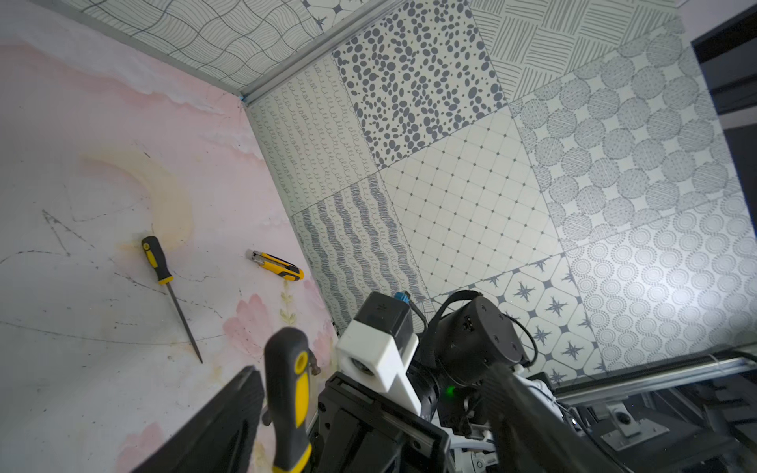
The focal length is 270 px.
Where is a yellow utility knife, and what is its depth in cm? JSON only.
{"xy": [278, 266], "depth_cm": 57.5}
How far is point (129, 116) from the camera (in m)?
0.404
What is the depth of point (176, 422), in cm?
32.0
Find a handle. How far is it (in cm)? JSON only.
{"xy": [289, 393], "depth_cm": 10.4}
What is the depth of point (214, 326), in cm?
40.8
